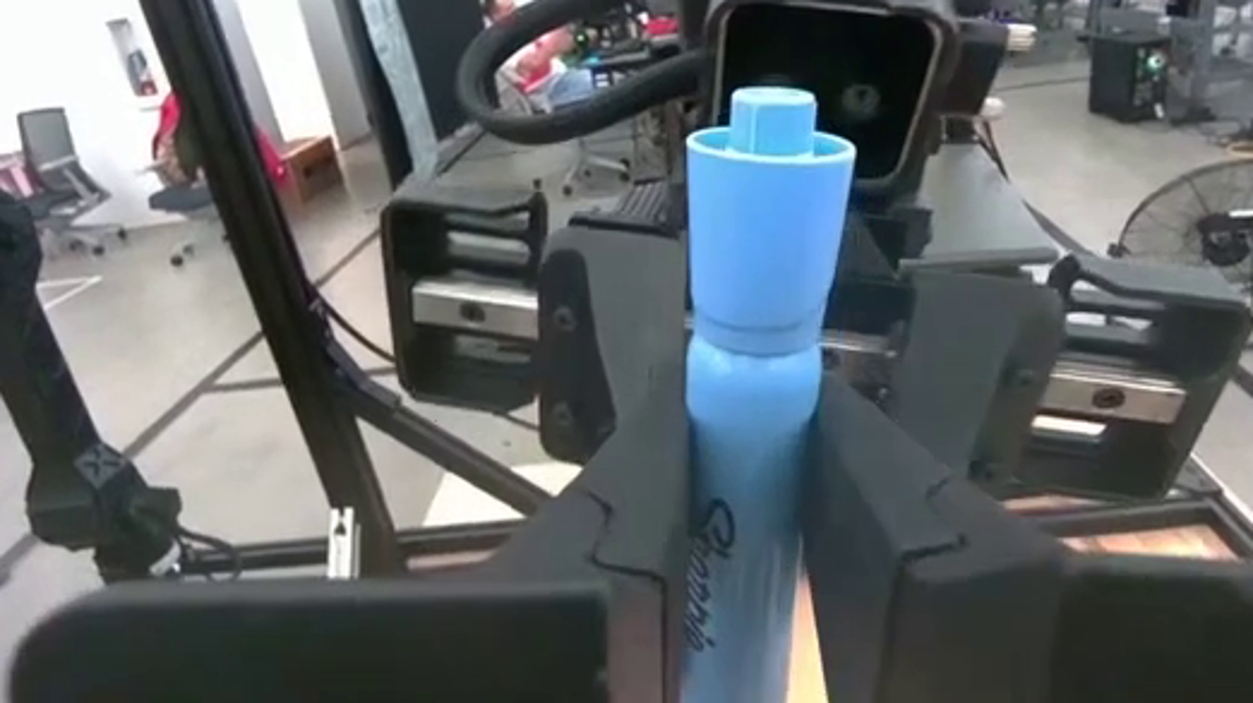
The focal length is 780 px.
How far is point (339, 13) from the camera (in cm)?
539.4
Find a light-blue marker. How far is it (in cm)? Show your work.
Location: (742, 449)
Opposite edges: (685, 398), (817, 400)
Size in pixels = √((817 − 685)² + (400 − 398)²) = 132 px
Real size ≈ 1.6 cm
Depth = focal length × real size / size in pixels = 780 × 1.6 / 132 = 9.5 cm
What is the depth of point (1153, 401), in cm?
16.7
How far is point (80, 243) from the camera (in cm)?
492.4
